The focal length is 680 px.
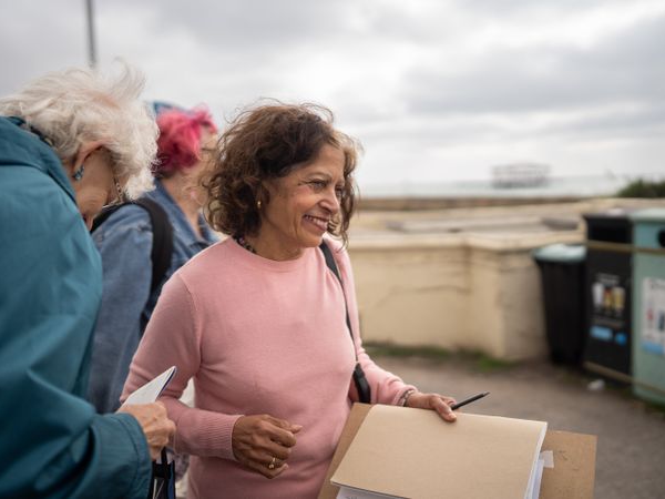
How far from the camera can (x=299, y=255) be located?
2164mm

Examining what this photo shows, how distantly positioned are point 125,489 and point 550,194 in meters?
22.9

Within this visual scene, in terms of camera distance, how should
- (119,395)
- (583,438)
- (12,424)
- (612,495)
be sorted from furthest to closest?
(612,495)
(119,395)
(583,438)
(12,424)

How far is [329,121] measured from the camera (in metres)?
2.17

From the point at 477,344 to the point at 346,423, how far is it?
5.31 metres

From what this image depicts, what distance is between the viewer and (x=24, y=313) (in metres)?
1.17

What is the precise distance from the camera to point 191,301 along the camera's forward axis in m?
1.94

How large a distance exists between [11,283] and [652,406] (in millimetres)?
5366

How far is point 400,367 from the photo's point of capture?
6.78 metres

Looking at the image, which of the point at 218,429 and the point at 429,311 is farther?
the point at 429,311

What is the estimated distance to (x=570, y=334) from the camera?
6.38 m

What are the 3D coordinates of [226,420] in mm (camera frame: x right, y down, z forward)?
(-296, 478, 1901)

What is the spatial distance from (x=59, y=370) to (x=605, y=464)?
13.6ft

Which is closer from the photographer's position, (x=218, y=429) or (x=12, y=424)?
(x=12, y=424)

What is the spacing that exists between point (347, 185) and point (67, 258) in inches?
49.6

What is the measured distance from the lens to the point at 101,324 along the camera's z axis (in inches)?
97.4

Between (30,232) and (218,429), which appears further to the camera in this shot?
(218,429)

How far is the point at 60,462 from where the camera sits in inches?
47.2

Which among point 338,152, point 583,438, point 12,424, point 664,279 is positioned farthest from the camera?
point 664,279

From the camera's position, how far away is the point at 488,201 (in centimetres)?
2382

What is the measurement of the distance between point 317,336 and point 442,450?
19.8 inches

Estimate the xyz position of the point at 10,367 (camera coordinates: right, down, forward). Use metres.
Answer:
(-0.54, 0.20, 1.13)

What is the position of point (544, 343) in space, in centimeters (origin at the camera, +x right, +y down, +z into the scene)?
(209, 92, 679)
